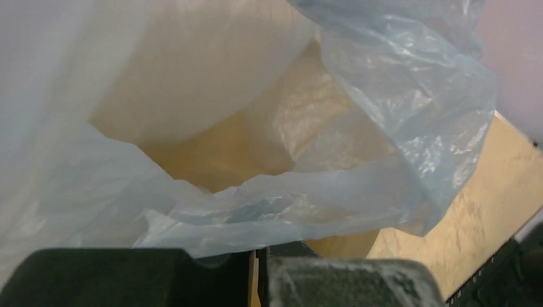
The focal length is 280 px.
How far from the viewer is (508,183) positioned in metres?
0.475

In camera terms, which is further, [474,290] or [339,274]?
[474,290]

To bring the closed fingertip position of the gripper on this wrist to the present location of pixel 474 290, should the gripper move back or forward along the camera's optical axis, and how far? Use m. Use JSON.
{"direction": "forward", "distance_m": 0.226}

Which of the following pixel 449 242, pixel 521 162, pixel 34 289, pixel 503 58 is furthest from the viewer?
pixel 503 58

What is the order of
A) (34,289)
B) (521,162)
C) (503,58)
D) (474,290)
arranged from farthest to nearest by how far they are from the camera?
(503,58) > (521,162) > (474,290) > (34,289)

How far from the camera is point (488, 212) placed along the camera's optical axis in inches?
17.41

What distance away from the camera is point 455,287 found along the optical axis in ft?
1.240

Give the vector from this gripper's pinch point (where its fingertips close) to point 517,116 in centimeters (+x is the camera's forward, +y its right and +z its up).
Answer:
(42.2, 51.5, 10.8)

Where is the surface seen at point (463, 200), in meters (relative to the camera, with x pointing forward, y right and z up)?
(0.446, 0.308, -0.073)

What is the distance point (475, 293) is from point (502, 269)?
5.9 centimetres

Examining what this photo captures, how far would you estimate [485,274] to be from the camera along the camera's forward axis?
0.387m

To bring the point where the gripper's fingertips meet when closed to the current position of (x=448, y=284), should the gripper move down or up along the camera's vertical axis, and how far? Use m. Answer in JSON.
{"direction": "down", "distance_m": 0.154}

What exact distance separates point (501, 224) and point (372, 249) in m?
0.227

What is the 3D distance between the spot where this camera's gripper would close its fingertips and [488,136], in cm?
56.5

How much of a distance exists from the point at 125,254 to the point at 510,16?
72.2cm

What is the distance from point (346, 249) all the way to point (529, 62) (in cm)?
51.4

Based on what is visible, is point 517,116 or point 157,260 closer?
point 157,260

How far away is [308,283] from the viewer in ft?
0.104

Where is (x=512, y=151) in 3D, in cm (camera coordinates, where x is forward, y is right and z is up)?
(51.2, 44.6, 0.9)

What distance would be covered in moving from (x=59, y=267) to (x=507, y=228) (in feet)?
1.869

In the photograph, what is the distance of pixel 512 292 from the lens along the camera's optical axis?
372mm

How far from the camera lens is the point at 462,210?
1.437ft

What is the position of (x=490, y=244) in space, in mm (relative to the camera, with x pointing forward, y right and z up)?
(414, 328, -135)

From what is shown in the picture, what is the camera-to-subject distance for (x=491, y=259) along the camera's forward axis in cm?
40.3

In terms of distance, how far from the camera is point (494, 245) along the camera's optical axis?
16.31 inches

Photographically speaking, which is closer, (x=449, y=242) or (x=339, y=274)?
(x=339, y=274)

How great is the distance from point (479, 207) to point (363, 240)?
21.9 centimetres
